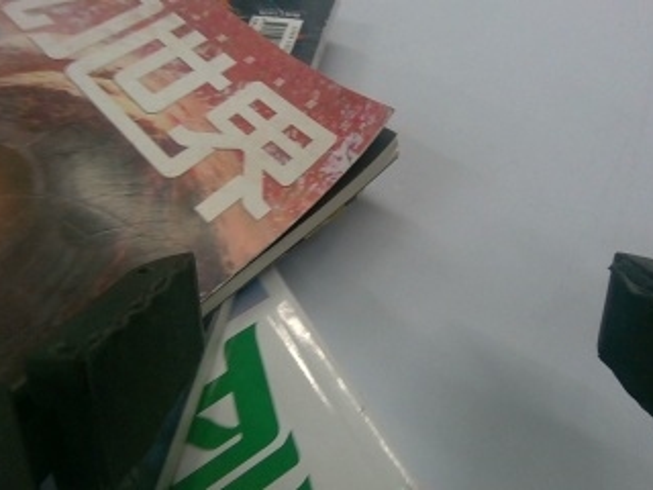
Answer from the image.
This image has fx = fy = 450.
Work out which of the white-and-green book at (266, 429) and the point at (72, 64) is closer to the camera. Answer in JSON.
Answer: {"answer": "white-and-green book at (266, 429)"}
